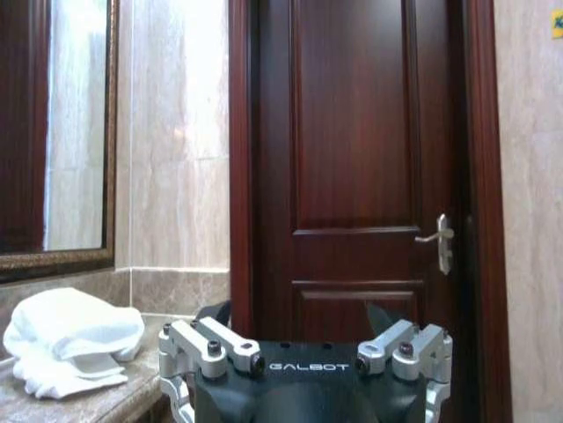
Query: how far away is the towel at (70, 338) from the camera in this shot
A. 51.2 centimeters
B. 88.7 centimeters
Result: A.
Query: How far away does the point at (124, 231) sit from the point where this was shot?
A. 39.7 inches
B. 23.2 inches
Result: A.
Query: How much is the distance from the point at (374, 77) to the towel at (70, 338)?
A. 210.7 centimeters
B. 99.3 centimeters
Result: B.
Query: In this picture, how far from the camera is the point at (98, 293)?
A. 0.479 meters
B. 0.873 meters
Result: B.
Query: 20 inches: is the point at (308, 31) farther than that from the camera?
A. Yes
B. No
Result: A.
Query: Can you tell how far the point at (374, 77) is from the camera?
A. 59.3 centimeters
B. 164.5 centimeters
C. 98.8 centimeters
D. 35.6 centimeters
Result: C.
